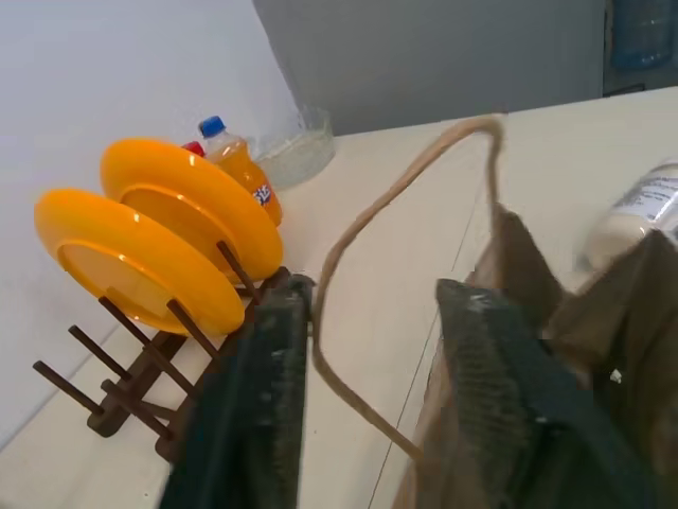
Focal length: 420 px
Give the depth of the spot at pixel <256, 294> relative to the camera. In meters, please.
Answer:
0.430
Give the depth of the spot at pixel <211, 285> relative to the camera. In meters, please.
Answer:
0.334
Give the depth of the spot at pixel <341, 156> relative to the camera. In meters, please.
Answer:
0.709
